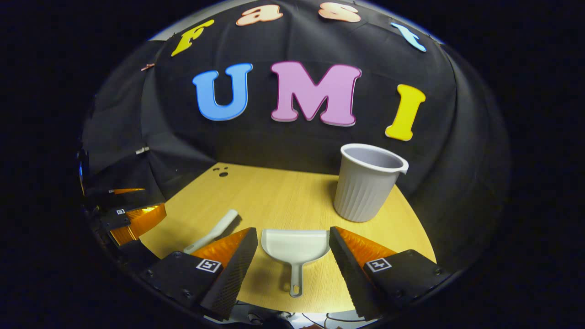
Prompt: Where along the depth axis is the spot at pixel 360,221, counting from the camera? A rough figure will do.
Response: 45 centimetres.

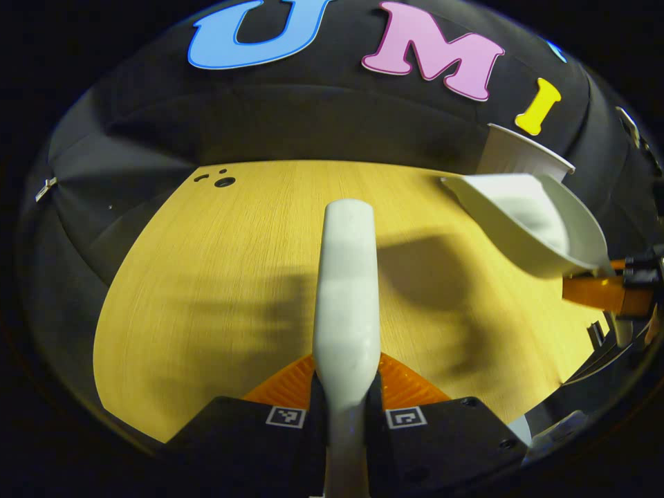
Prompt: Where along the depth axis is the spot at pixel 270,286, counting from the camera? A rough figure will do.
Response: 28 centimetres.

